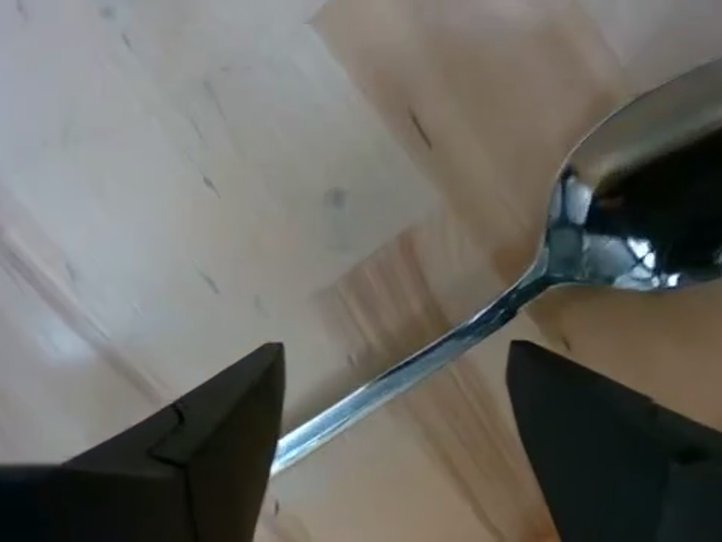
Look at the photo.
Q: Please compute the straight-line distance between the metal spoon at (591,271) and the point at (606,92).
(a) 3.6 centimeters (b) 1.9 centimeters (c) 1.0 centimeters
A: a
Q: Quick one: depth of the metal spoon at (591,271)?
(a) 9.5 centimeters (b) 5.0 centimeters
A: a
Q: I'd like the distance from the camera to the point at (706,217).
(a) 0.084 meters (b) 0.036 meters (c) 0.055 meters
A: a
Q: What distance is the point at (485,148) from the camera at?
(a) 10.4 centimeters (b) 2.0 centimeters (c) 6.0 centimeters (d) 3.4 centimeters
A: a
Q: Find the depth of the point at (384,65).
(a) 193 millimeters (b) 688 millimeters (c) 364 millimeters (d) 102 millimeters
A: d
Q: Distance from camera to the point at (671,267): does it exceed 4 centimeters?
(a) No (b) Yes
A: b
